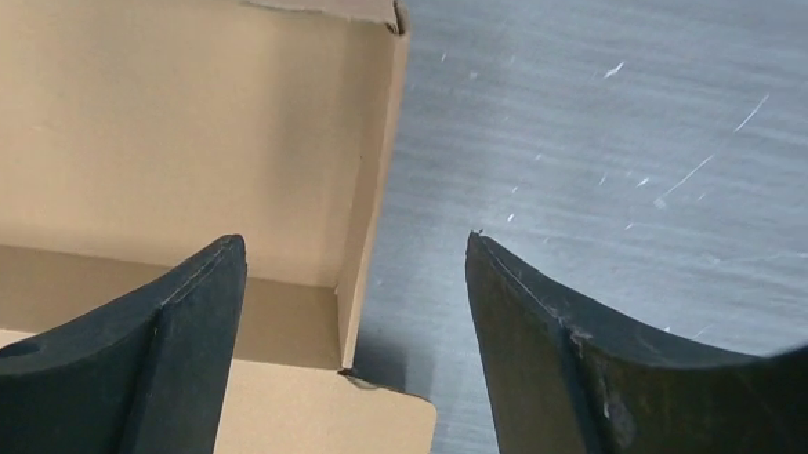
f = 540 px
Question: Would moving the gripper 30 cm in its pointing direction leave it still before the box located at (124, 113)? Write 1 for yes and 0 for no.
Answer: 0

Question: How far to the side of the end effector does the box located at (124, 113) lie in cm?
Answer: Left: 12.3 cm.

